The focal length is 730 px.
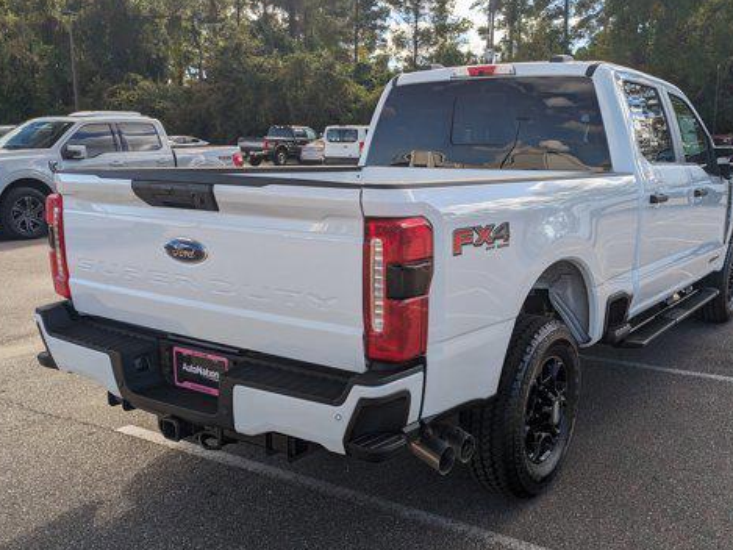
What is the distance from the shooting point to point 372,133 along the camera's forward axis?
5304 millimetres

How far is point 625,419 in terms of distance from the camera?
4313 mm

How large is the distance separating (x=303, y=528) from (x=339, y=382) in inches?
37.2

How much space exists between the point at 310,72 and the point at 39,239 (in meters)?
37.1

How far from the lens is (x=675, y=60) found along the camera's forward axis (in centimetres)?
3480

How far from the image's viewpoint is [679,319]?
4.83 metres

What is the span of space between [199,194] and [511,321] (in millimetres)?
1343

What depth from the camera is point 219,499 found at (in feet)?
11.3

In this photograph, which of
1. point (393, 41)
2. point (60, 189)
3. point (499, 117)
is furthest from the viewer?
point (393, 41)

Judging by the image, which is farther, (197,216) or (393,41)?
(393,41)

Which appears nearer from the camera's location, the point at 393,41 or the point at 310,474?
the point at 310,474

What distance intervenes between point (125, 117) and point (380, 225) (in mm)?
11451

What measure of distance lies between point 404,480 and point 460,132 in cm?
236

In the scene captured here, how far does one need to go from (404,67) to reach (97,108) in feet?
77.5

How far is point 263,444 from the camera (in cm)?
280

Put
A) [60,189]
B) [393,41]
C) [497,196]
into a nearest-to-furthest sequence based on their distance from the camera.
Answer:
[497,196] < [60,189] < [393,41]

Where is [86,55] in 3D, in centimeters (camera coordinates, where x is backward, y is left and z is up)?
(-5171, 1906, 1495)

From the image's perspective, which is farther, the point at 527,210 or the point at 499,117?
the point at 499,117

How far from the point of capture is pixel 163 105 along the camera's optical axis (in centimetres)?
4895

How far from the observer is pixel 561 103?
14.8 feet

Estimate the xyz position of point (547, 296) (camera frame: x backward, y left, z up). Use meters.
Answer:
(-3.53, -0.89, -0.10)

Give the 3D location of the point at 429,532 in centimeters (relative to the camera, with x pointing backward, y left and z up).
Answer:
(-310, -27, -111)

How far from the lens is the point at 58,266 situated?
11.9 ft
